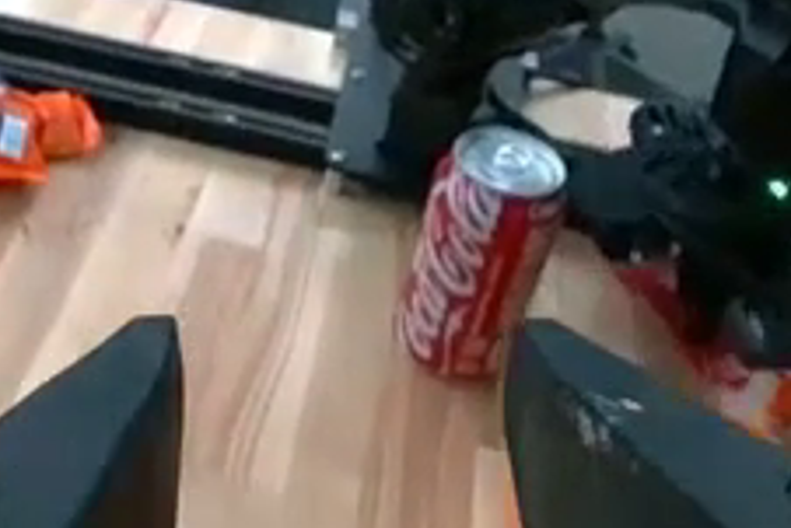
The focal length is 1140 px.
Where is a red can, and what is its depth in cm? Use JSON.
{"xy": [498, 187], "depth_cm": 53.2}
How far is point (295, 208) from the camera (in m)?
0.702
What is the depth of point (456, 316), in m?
0.573
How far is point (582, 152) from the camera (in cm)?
76.5
